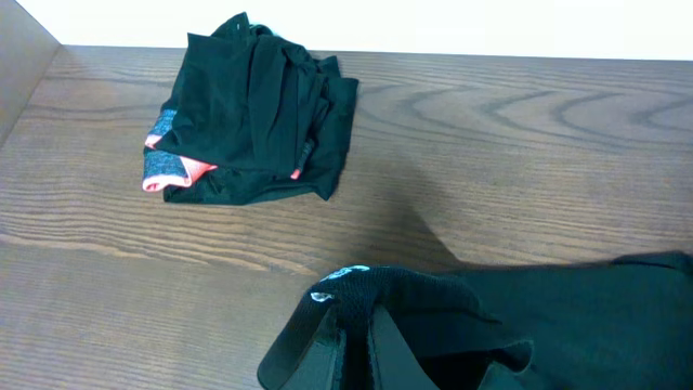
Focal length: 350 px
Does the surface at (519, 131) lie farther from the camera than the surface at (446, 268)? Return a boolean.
True
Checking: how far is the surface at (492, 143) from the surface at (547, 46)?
17.4 centimeters.
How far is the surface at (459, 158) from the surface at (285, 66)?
24.9 centimeters.
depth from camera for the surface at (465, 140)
47.4 centimeters.
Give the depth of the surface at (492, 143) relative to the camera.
46.9 centimeters.
